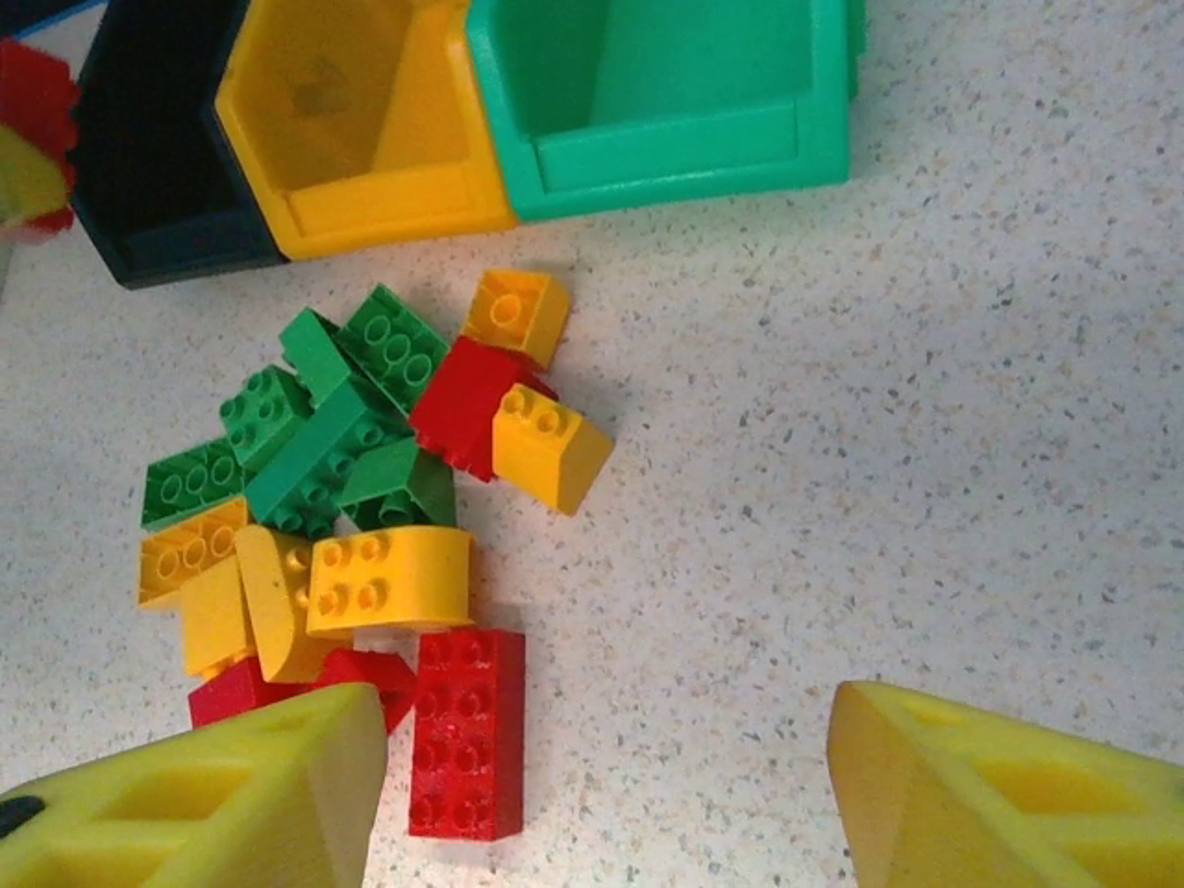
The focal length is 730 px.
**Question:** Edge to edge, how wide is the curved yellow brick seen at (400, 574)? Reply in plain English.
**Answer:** The width across the curved yellow brick seen at (400, 574) works out to 0.031 metres.

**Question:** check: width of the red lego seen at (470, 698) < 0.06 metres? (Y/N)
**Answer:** Y

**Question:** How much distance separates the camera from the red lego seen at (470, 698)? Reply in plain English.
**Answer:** From the lens, the red lego seen at (470, 698) is about 0.233 metres away.

